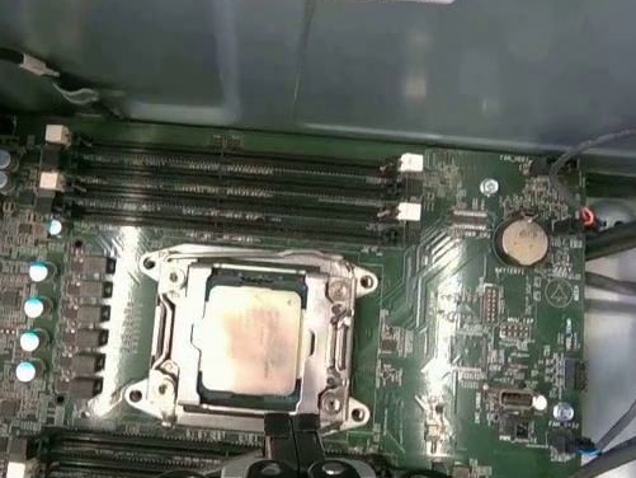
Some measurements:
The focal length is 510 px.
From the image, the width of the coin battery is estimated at 2 cm.
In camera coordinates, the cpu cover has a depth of 21 cm.
